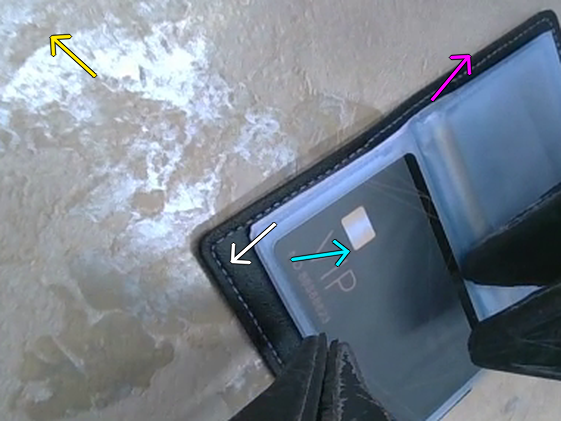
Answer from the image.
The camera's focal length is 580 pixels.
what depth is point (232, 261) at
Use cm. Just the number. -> 15.6
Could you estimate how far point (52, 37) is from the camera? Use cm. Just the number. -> 13.8
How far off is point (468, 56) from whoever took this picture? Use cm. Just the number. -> 19.3
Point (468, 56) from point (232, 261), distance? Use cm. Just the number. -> 10.8
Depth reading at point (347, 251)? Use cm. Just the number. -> 16.7
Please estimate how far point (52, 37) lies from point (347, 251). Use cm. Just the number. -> 9.0
